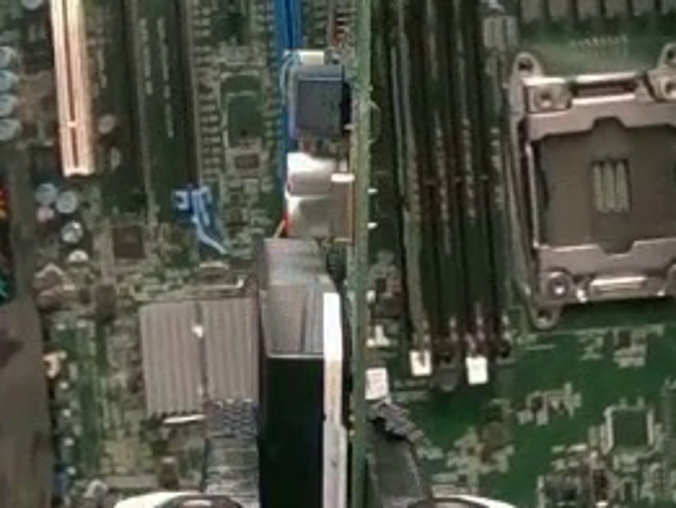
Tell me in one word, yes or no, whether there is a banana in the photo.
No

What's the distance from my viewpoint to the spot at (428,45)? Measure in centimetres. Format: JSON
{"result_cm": 37.6}

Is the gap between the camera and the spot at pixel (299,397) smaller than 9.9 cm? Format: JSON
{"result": false}

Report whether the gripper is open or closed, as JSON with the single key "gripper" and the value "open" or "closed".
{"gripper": "open"}

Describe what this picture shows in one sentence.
A close-up view of green circuit boards with slots, a ridged grey heatsink and a metal-framed processor socket, with parts of a gripper at the bottom edge.

